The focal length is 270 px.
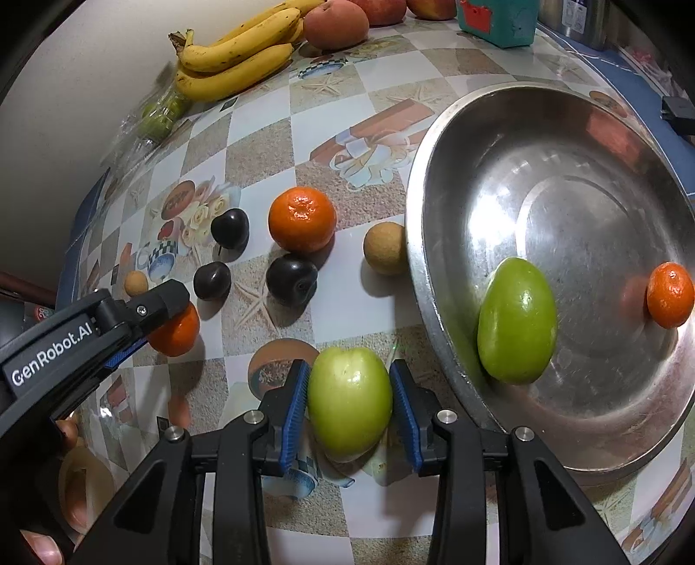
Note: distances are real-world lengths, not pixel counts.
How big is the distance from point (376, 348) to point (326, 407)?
0.153ft

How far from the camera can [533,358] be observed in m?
0.081

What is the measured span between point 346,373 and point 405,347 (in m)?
0.041

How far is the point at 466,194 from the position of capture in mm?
128

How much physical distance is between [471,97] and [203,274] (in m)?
0.198

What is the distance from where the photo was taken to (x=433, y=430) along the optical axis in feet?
0.238

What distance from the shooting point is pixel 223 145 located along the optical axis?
205 mm

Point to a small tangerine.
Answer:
(670, 294)

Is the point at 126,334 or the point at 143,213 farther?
the point at 143,213

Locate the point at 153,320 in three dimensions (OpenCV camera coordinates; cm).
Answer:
(-9.1, 1.0, 10.2)

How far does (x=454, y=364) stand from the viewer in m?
0.091

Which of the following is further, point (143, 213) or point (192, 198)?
point (143, 213)

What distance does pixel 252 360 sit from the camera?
0.501 ft

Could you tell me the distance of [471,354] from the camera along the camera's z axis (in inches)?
3.98

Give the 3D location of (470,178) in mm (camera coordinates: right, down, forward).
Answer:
(70, -68, 127)

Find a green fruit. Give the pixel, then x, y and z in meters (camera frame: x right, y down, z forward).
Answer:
(350,402), at (0.002, 0.039, 0.096)

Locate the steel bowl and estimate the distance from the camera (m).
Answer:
(456, 131), 0.114 m

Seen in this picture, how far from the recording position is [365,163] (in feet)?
0.510

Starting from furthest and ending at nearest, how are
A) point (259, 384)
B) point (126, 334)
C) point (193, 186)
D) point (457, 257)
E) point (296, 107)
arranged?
1. point (193, 186)
2. point (296, 107)
3. point (259, 384)
4. point (457, 257)
5. point (126, 334)

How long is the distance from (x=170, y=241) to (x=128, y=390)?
15.6cm
